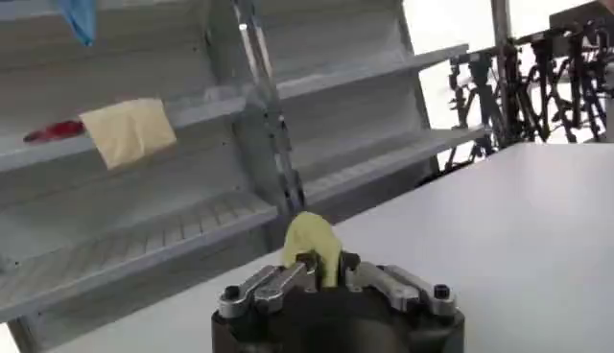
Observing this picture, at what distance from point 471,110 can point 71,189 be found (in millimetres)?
1870

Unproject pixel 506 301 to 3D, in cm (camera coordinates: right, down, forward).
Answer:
(20.3, 12.4, 32.2)

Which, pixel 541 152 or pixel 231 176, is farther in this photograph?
pixel 231 176

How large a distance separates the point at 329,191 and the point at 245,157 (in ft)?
1.25

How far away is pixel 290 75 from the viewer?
1.40 m

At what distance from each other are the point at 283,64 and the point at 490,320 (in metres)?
1.31

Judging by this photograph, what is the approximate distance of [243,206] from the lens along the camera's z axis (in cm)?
112.8

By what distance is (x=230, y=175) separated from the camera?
1.33 meters

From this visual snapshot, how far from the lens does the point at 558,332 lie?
10.82 inches

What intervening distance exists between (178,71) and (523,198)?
4.019ft

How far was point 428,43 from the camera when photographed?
5.683 feet

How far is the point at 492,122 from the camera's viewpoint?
1606 mm

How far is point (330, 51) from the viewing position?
149.1 centimetres

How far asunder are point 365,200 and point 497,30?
34.84 inches

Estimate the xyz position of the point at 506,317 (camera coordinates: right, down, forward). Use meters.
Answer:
(0.191, 0.132, 0.302)

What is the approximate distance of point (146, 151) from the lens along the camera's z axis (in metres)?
0.86

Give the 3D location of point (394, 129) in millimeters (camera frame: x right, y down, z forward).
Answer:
(450, -262, 1642)

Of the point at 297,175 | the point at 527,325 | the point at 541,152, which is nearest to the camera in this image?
the point at 527,325

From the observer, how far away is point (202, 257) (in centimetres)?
128.3

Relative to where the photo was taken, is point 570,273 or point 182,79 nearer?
point 570,273

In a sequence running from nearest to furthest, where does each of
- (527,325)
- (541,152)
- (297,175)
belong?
1. (527,325)
2. (541,152)
3. (297,175)

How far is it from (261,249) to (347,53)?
3.319 feet
